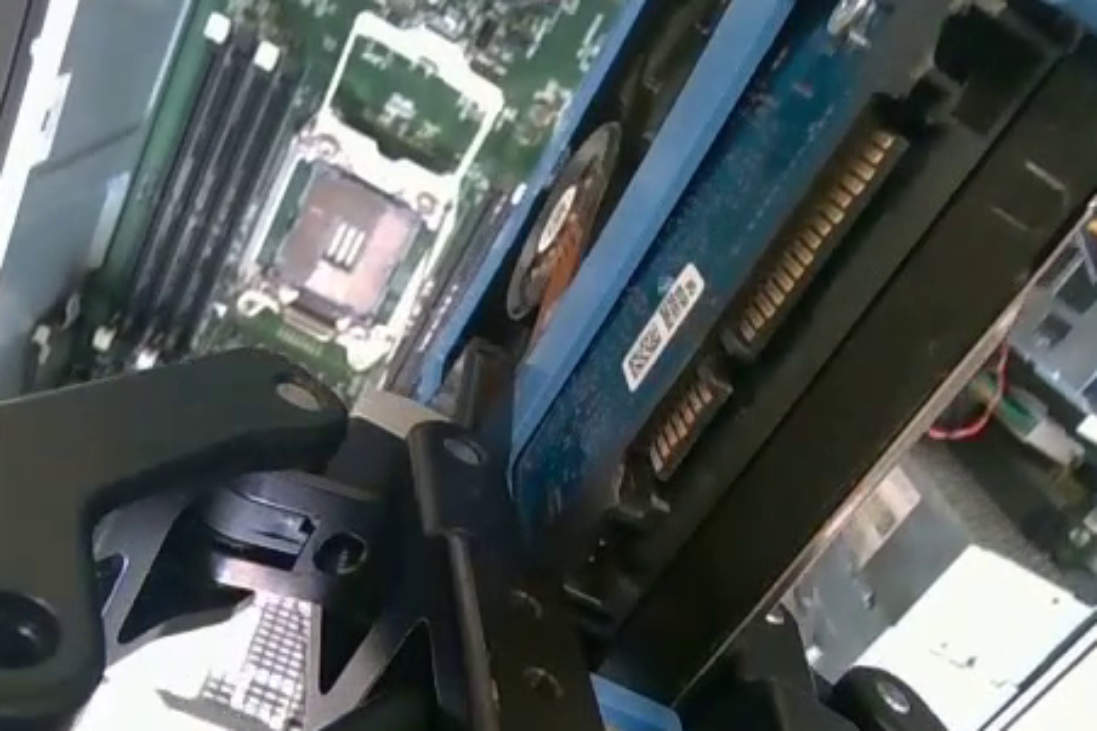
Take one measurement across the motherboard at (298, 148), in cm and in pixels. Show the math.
Actual span ≈ 14.3 cm
Edge pixels: (164, 97), (482, 218)
Span in pixels = √((482 − 164)² + (218 − 97)²) = 340 px
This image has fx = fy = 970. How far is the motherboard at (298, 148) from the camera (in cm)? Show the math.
Distance = focal length × actual span / span in pixels = 970 × 14.3 / 340 = 40.8 cm
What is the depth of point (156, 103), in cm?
40.3
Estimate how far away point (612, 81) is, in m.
0.163
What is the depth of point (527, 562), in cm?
10.1
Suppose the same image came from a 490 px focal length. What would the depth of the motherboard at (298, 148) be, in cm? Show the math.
Distance = focal length × actual span / span in pixels = 490 × 14.3 / 340 = 20.6 cm
